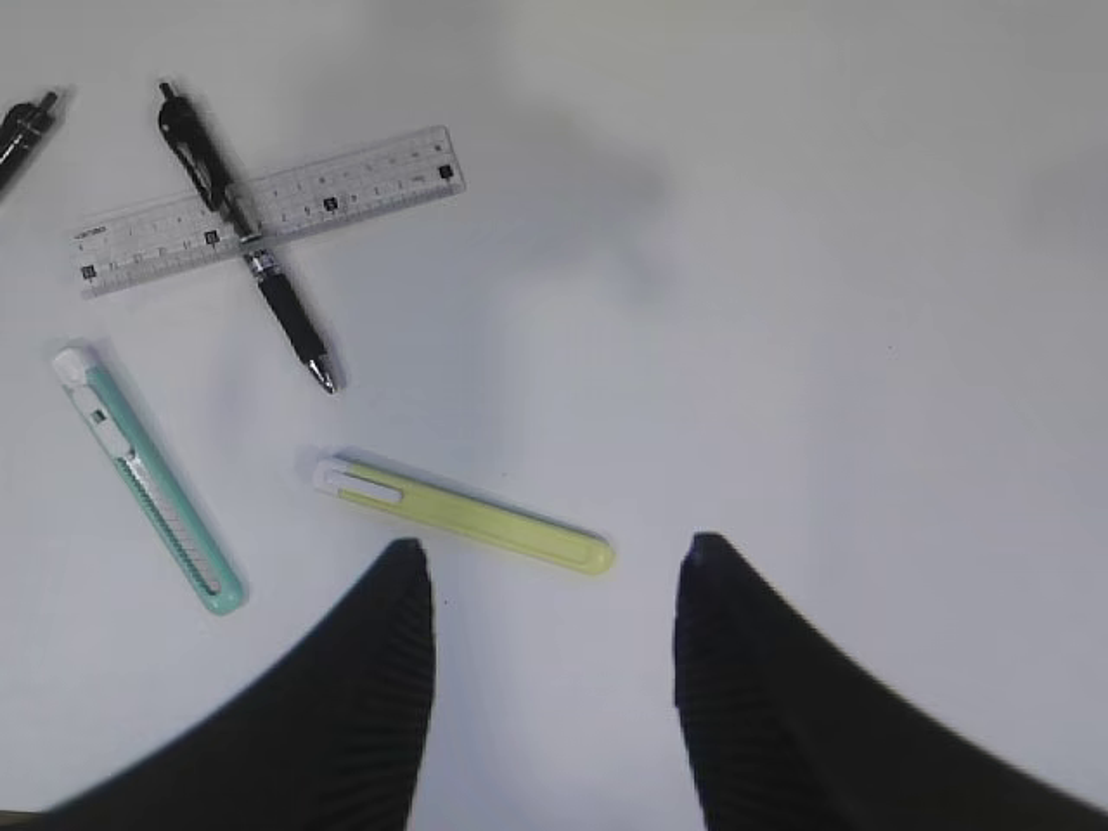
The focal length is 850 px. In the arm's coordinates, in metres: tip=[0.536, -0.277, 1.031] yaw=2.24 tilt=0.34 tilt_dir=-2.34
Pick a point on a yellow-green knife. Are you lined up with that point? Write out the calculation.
Yellow-green knife: pixel (425, 502)
Spot straight below the gripper: (565, 389)
Error right in the picture ≈ -0.058 m
Error up in the picture ≈ -0.045 m
Picture right, in the arm's axes = (cos(yaw), sin(yaw)) = (cos(2.24), sin(2.24)) = (-0.620, 0.784)
Picture up, in the arm's axes = (-sin(yaw), cos(yaw)) = (-0.784, -0.620)
Move = error right × picture right + error up × picture up = -0.058 × (-0.620, 0.784) + (-0.045) × (-0.784, -0.620) = (0.071, -0.018) m
Goal = tip + move = (0.536, -0.277) + (0.071, -0.018) = (0.607, -0.295) m
Distance to move = √(0.071² + (-0.018)²) = 0.073 m
Lined up (within 0.02 m)? 0.073 ≥ 0.02, so no
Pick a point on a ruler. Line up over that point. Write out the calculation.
Ruler: pixel (132, 246)
Spot straight below the gripper: (565, 389)
Error right in the picture ≈ -0.175 m
Error up in the picture ≈ 0.061 m
Picture right, in the arm's axes = (cos(yaw), sin(yaw)) = (cos(2.24), sin(2.24)) = (-0.620, 0.784)
Picture up, in the arm's axes = (-sin(yaw), cos(yaw)) = (-0.784, -0.620)
Move = error right × picture right + error up × picture up = -0.175 × (-0.620, 0.784) + 0.061 × (-0.784, -0.620) = (0.061, -0.175) m
Goal = tip + move = (0.536, -0.277) + (0.061, -0.175) = (0.597, -0.452) m
Distance to move = √(0.061² + (-0.175)²) = 0.185 m
Lined up to begin with (within 0.02 m)? 0.185 ≥ 0.02, so no
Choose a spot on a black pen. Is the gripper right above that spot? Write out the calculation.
Black pen: pixel (179, 122)
Spot straight below the gripper: (565, 389)
Error right in the picture ≈ -0.159 m
Error up in the picture ≈ 0.112 m
Picture right, in the arm's axes = (cos(yaw), sin(yaw)) = (cos(2.24), sin(2.24)) = (-0.620, 0.784)
Picture up, in the arm's axes = (-sin(yaw), cos(yaw)) = (-0.784, -0.620)
Move = error right × picture right + error up × picture up = -0.159 × (-0.620, 0.784) + 0.112 × (-0.784, -0.620) = (0.011, -0.194) m
Goal = tip + move = (0.536, -0.277) + (0.011, -0.194) = (0.547, -0.471) m
Distance to move = √(0.011² + (-0.194)²) = 0.194 m
Lined up (within 0.02 m)? 0.194 ≥ 0.02, so no
